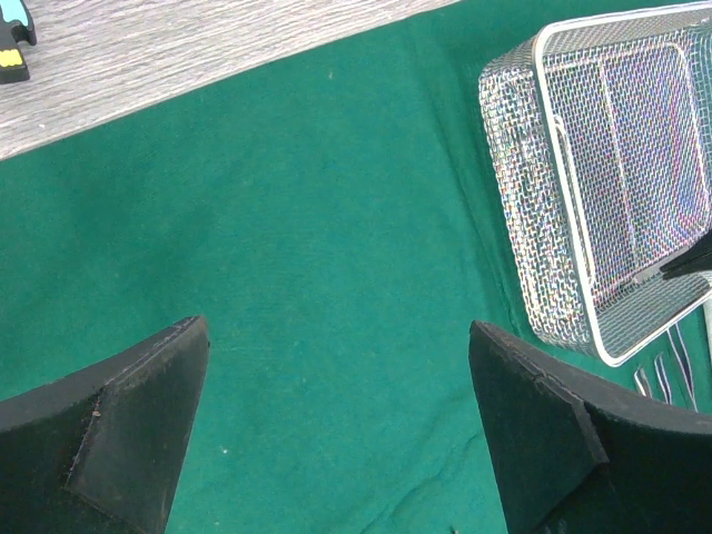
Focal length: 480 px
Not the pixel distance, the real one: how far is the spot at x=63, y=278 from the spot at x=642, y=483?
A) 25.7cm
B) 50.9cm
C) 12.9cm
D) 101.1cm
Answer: A)
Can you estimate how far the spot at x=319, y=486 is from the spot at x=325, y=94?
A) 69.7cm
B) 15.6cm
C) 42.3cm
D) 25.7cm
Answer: D)
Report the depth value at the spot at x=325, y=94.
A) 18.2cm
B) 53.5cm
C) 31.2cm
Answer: C)
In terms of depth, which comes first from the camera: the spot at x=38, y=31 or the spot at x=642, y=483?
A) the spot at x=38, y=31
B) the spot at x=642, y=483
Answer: B)
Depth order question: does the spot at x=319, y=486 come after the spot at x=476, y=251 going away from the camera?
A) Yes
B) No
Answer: B)
